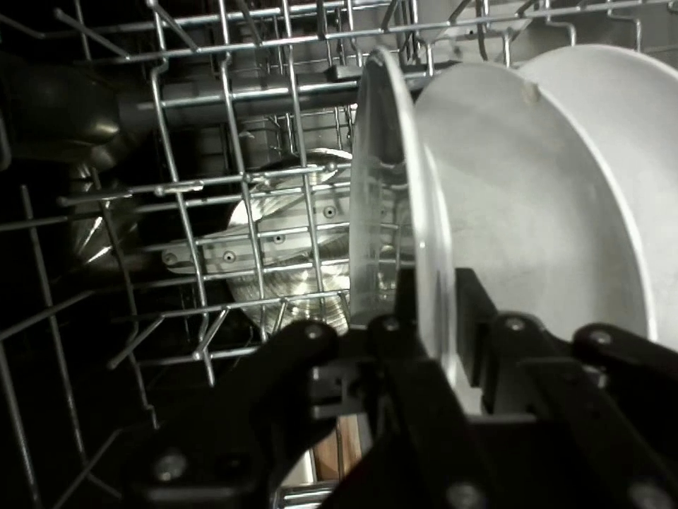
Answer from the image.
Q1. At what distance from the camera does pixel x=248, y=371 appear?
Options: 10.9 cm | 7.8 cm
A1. 10.9 cm

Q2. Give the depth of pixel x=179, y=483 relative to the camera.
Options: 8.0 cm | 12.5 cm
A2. 8.0 cm

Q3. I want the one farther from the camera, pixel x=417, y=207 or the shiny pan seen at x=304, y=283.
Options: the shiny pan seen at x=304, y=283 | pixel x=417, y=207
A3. the shiny pan seen at x=304, y=283

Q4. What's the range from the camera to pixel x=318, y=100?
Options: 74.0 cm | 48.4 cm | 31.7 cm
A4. 31.7 cm

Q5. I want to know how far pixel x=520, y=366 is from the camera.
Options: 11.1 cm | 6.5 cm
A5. 11.1 cm

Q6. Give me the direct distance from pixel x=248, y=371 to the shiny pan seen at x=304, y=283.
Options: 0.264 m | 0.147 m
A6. 0.264 m

